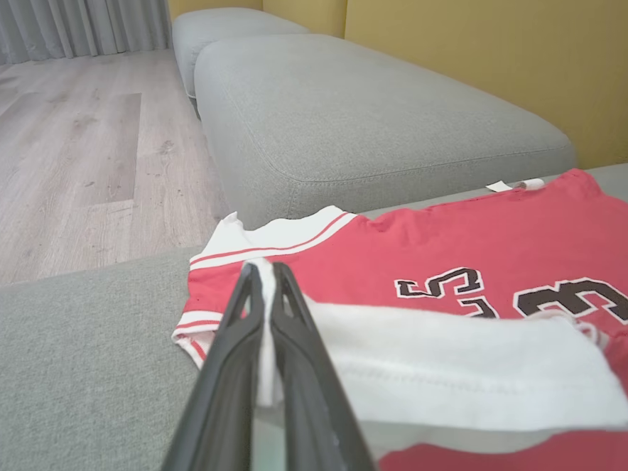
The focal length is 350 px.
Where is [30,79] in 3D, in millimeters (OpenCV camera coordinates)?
(-1948, -1093, 2135)

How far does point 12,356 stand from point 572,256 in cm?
40.9

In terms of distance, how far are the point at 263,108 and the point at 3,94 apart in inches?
87.73

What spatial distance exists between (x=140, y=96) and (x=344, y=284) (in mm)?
2014

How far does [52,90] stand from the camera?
6.253ft

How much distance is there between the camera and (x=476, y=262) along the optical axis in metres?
0.282

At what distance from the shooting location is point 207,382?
0.061m

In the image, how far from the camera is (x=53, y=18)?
2469 millimetres

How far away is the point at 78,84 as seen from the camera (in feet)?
6.602

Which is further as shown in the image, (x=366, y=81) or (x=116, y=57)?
(x=116, y=57)

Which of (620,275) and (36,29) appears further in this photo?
(36,29)

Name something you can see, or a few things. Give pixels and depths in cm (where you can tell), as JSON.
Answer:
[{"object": "white cloth", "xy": [450, 371]}, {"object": "yellow backrest", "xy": [520, 45], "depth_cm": 75.8}]

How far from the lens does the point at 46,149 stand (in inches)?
49.63

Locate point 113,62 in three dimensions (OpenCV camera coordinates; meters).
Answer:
(-1.538, -1.339, 2.494)

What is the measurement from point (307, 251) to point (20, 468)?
0.730 ft

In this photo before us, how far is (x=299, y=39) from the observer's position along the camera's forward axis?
1.149m

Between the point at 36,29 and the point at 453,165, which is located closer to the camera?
the point at 453,165

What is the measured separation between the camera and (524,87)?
761 mm
